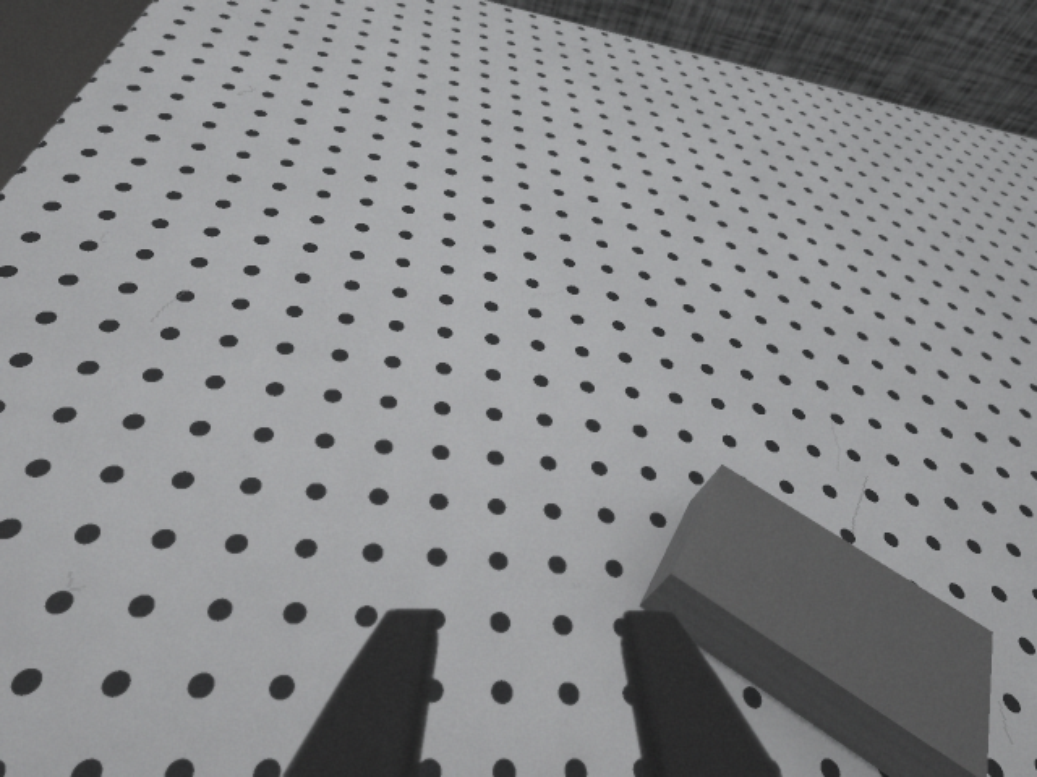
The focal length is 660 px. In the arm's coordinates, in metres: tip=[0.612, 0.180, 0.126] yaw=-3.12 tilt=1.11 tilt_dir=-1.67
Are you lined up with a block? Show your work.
Block: at (828, 632)
Going straight down, the gripper lands at: (455, 733)
Gap right in the image ≈ 0.081 m
Gap up in the image ≈ 0.022 m
Image right, in the arm's axes = (cos(yaw), sin(yaw)) = (cos(-3.12), sin(-3.12)) = (-1.000, -0.022)
Image up, in the arm's axes = (-sin(yaw), cos(yaw)) = (0.022, -1.000)
Move = gap right × image right + gap up × image up = 0.081 × (-1.000, -0.022) + 0.022 × (0.022, -1.000) = (-0.081, -0.024) m
New position = tip + move = (0.612, 0.180) + (-0.081, -0.024) = (0.531, 0.156) m
Distance to move = √((-0.081)² + (-0.024)²) = 0.084 m
Lined up (within 0.02 m)? 0.084 ≥ 0.02, so no
